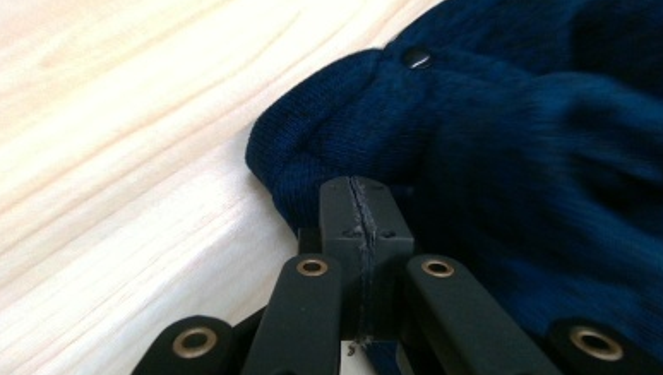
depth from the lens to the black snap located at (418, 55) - 13.9cm.
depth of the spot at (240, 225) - 13.6cm.
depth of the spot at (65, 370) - 11.1cm.
